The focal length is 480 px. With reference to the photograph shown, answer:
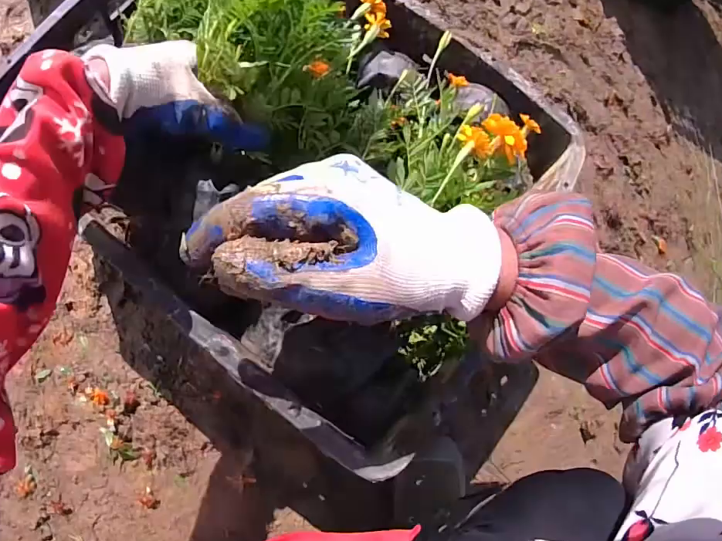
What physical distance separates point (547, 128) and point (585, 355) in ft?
0.777

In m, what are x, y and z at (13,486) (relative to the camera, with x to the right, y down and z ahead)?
(-0.444, 0.313, 0.469)

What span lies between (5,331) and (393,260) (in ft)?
0.633

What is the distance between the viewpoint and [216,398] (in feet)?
1.780

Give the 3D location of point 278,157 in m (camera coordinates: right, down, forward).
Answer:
(-0.060, -0.086, 0.348)

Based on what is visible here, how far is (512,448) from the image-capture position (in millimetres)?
609

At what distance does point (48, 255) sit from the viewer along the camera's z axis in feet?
0.674

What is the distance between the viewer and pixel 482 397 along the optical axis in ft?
1.999

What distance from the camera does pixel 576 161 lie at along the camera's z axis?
0.388 m

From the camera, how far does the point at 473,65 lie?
15.75 inches

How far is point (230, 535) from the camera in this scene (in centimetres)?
52.4

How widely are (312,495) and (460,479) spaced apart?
18.9 centimetres

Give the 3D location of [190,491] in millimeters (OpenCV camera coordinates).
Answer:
(-195, 284, 524)

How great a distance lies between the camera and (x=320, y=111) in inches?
13.03

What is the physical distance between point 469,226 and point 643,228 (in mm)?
660

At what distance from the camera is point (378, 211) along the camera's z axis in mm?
210
